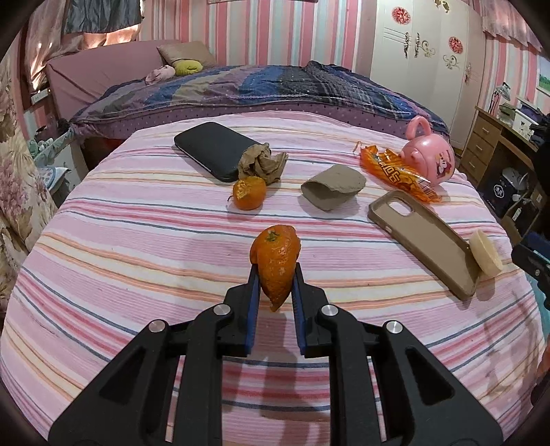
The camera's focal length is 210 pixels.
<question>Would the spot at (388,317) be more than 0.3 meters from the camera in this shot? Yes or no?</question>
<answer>no</answer>
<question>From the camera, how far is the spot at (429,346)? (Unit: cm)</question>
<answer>Roughly 10.5 centimeters.</answer>
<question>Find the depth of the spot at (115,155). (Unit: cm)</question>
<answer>About 29.1 centimeters.</answer>
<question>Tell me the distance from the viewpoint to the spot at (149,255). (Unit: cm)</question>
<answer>I'd estimate 16.0 centimeters.</answer>
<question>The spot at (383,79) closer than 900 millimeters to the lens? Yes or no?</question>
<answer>no</answer>
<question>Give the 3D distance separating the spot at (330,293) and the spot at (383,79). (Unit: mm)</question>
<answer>Roughly 2297 millimeters.</answer>
